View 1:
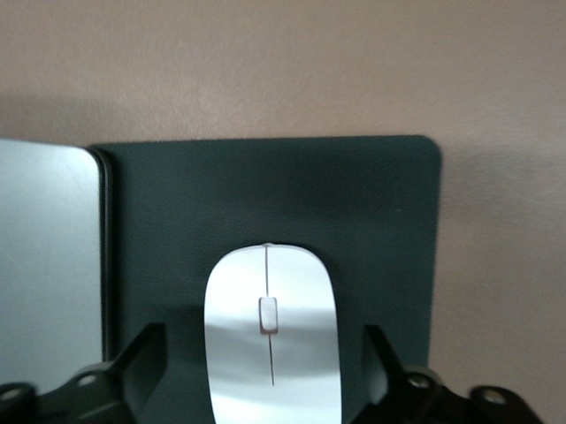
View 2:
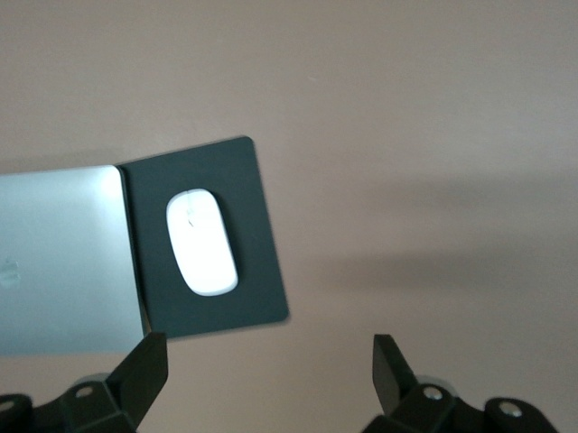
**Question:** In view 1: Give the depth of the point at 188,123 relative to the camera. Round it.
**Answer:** 15 centimetres, roughly.

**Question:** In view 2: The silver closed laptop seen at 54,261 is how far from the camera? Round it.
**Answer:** I'd estimate 39 centimetres.

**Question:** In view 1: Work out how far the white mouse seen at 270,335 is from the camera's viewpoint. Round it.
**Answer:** Its depth is about 15 centimetres.

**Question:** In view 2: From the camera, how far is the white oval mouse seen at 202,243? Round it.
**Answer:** Approximately 37 centimetres.

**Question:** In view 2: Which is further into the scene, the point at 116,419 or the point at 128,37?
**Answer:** The point at 128,37 is farther.

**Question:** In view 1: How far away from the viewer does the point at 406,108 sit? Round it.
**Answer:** Approximately 15 centimetres.

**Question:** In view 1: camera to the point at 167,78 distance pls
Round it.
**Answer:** I'd estimate 15 centimetres.

